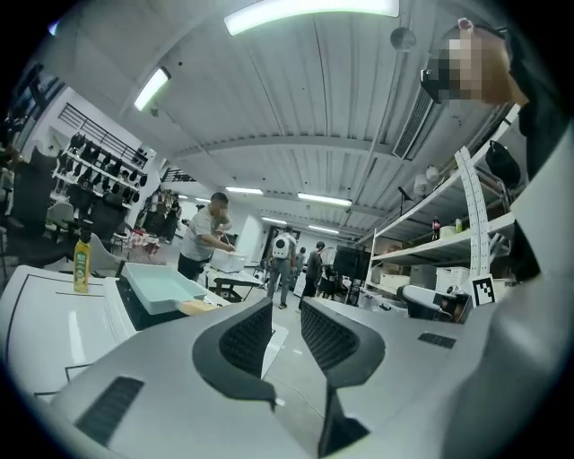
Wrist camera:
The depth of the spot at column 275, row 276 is 2.75 m.
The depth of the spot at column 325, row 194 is 3.43 m.
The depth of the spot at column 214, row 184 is 4.25 m.
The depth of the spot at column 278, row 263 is 2.73 m.
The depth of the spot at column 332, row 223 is 4.65 m.
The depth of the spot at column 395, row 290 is 1.12 m.
